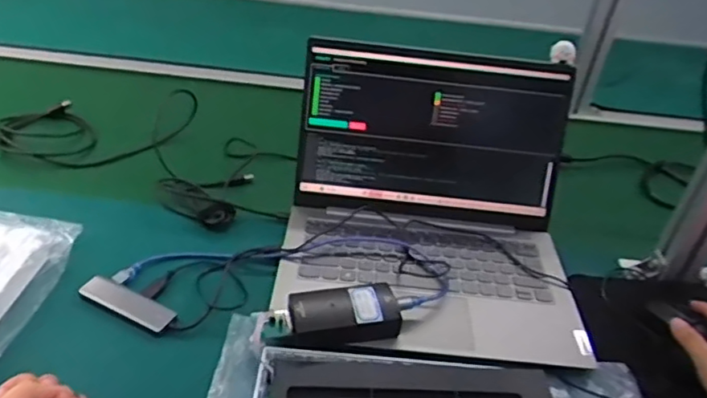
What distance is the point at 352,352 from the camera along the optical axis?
1.827ft

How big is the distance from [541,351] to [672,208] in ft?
1.114

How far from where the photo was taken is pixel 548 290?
2.071ft

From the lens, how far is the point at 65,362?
0.556 meters

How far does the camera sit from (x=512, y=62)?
25.73 inches

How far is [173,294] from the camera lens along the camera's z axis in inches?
24.34

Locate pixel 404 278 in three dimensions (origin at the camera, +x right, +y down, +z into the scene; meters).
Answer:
(0.054, 0.085, 0.636)

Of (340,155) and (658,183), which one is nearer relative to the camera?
(340,155)

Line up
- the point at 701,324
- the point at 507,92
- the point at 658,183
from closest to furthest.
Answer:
the point at 701,324 < the point at 507,92 < the point at 658,183

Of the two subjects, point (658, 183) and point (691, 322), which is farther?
point (658, 183)

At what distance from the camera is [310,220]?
0.719 metres

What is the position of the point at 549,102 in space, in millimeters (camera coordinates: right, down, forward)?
(224, -110, 679)

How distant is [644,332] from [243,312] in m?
0.394

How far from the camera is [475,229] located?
711 mm

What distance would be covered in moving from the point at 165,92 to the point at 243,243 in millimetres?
462

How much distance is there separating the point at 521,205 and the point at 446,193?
9.1 centimetres

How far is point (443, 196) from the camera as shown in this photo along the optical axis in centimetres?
72.3

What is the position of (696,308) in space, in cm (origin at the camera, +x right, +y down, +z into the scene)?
(34.3, 11.0, 59.7)

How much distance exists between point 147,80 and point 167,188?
401 millimetres

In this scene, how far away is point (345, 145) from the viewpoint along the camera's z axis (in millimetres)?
720

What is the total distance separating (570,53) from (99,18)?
1190 mm

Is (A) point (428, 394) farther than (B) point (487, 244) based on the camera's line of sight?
No

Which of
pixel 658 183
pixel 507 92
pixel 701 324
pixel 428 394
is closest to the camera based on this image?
pixel 428 394
